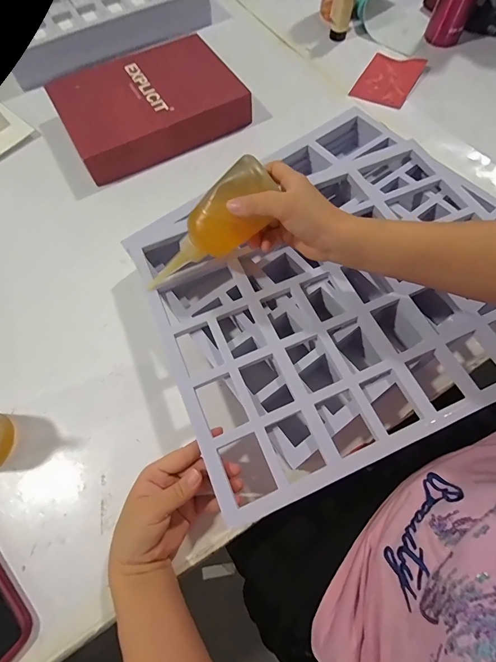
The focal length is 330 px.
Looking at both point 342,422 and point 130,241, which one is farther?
point 130,241

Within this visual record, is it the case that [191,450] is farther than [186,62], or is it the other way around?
[186,62]

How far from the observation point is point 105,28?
0.675 metres

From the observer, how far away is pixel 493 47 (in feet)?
2.158

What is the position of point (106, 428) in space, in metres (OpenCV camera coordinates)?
(-0.167, 0.115, 0.393)

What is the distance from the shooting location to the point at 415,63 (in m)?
0.630

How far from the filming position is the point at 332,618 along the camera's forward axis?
34.1 cm

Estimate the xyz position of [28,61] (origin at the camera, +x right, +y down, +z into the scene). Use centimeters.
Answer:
(-42.6, -52.1, 64.4)

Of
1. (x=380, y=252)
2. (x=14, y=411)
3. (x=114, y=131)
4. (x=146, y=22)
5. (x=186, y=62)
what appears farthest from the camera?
(x=146, y=22)

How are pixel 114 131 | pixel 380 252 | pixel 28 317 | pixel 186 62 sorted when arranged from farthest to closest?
pixel 186 62
pixel 114 131
pixel 28 317
pixel 380 252

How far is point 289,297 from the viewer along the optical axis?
38.9cm

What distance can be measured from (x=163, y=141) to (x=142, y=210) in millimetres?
117

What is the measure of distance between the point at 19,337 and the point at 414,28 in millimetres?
942

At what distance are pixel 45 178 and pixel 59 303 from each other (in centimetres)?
23.5

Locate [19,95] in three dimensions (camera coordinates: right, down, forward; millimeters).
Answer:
(-452, -466, 657)

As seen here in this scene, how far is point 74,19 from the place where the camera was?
65.0 cm

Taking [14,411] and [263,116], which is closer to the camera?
[14,411]

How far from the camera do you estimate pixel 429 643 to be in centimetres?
21.1

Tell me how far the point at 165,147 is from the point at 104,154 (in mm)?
99

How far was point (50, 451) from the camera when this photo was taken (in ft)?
1.260

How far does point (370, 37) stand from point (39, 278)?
79.0cm

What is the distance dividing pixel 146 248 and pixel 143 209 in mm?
187

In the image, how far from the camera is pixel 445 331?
0.360 meters
